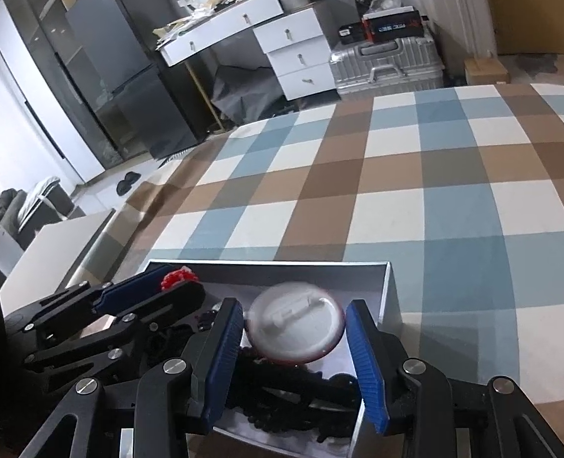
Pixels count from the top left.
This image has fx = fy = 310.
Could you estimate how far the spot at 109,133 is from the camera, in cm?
222
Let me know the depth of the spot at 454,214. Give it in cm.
22
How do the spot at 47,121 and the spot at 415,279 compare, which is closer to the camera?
spot at 415,279
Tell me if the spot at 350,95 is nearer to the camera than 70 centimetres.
No
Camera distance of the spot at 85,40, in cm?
146
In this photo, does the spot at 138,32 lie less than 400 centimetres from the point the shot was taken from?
Yes
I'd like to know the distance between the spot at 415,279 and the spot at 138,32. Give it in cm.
200
